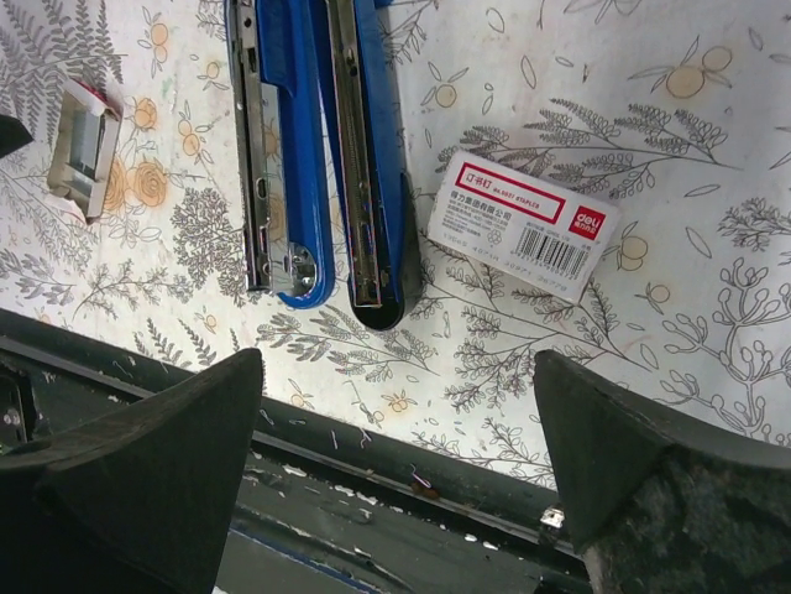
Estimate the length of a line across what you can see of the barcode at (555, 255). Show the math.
True span ≈ 2.5 cm
Endpoints: (520, 239), (582, 267)
Span in the image = √((582 − 520)² + (267 − 239)²) = 68 px
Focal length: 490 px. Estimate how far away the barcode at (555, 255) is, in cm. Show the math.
Depth = focal length × true span / span in the image = 490 × 2.5 / 68 = 18.0 cm
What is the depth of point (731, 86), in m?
0.16
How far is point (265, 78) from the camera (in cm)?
20.9
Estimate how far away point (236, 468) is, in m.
0.13
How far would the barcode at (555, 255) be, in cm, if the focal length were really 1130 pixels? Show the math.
Depth = focal length × true span / span in the image = 1130 × 2.5 / 68 = 41.5 cm
